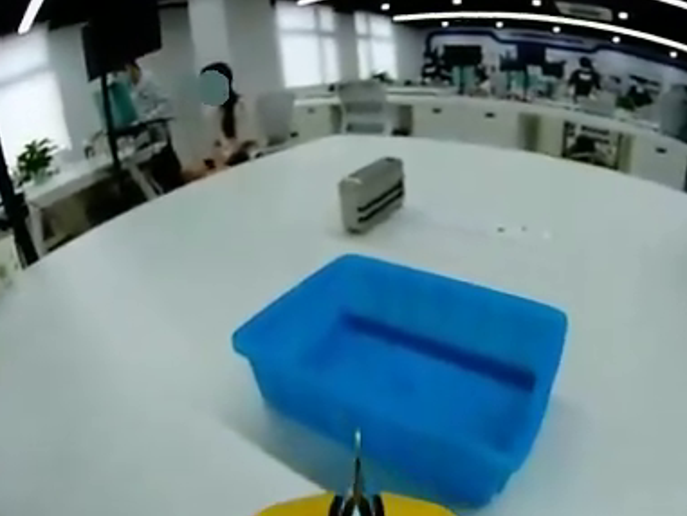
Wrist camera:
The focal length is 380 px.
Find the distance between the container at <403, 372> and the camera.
Close to 24.1cm.
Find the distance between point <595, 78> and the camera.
Close to 388.4cm.
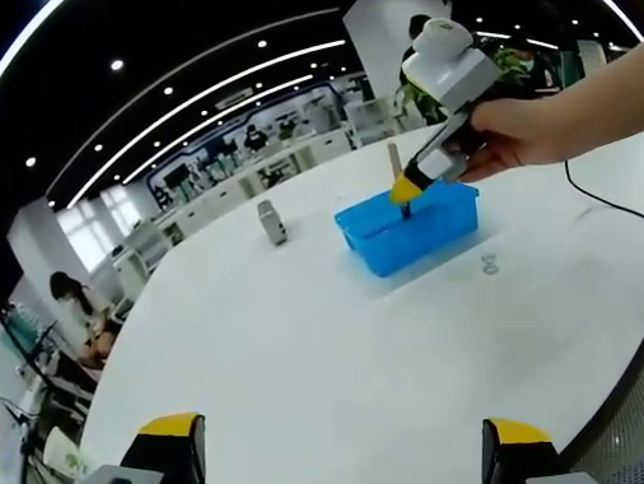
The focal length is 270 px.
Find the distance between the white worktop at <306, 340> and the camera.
Close to 26.3cm.
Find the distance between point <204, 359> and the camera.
Close to 30.5cm.
